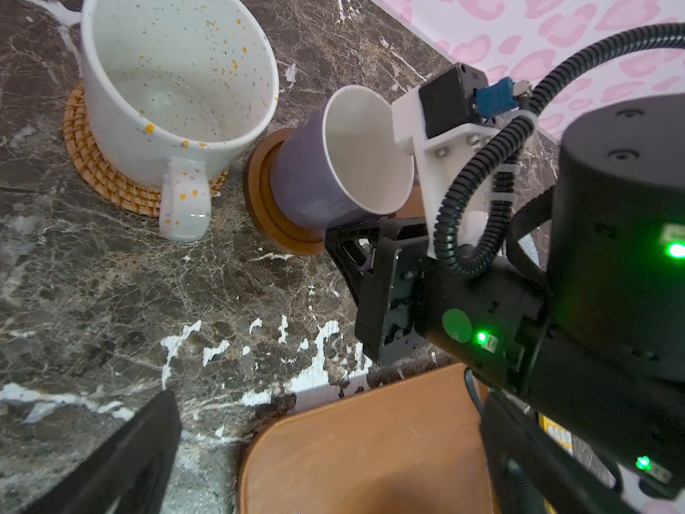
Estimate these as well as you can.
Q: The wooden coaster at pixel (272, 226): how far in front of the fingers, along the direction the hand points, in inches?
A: 6.9 inches along the approach axis.
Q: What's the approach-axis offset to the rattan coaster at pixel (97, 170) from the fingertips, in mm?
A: Close to 140 millimeters.
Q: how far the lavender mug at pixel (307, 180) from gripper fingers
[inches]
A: About 5.9 inches.
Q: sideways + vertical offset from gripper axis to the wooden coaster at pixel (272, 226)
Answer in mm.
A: To center the wooden coaster at pixel (272, 226) on the tool axis, the gripper moves 42 millimeters to the left and 33 millimeters down.
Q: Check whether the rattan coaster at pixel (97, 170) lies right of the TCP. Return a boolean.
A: False
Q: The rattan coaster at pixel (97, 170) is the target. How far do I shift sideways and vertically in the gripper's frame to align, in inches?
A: It's 5.7 inches to the left and 0.9 inches up in the gripper's frame.
